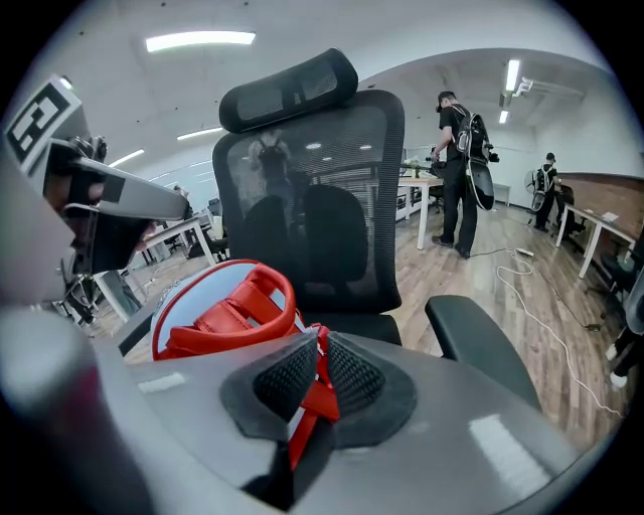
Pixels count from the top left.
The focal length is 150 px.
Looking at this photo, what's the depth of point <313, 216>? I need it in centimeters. about 33.6 centimeters
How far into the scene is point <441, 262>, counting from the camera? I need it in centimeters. about 128.3 centimeters
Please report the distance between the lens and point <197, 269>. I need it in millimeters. about 2074 millimeters
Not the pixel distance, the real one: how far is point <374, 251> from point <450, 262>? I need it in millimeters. about 1499 millimeters
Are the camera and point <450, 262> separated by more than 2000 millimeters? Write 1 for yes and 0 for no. 0
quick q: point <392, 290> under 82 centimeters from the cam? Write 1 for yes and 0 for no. 1
